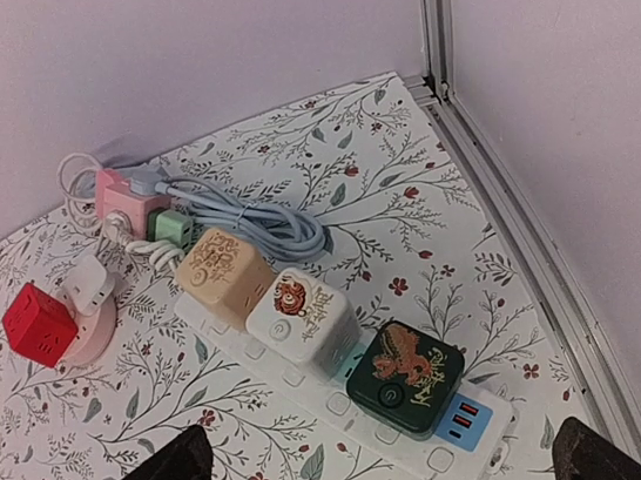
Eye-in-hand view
Would turning the camera left swing it away from or toward the red cube socket?
[A] away from
[B] toward

[B]

If the arm reached for the image centre instead of the red cube socket, which way would it be off from the red cube socket, right or left?
[A] left
[B] right

[B]

